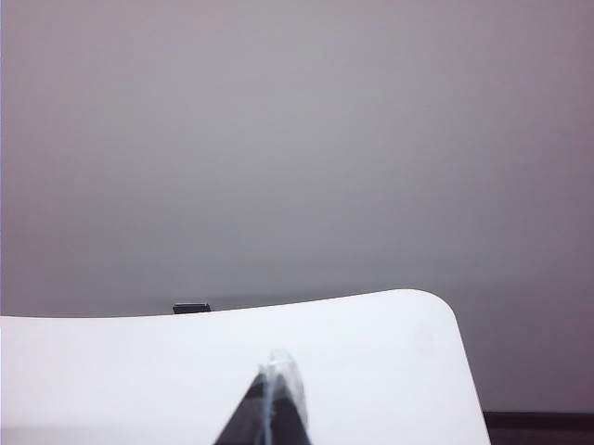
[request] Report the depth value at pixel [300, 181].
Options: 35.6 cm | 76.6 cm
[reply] 76.6 cm
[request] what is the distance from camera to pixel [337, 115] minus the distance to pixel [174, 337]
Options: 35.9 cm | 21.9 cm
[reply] 21.9 cm
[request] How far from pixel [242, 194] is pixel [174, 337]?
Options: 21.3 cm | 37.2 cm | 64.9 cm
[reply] 37.2 cm
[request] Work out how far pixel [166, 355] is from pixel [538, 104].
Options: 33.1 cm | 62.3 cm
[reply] 62.3 cm
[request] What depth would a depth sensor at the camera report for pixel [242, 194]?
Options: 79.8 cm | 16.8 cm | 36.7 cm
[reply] 79.8 cm
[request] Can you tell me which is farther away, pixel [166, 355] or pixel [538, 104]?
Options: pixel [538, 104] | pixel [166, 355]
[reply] pixel [538, 104]
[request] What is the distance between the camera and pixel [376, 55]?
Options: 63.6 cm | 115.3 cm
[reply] 63.6 cm
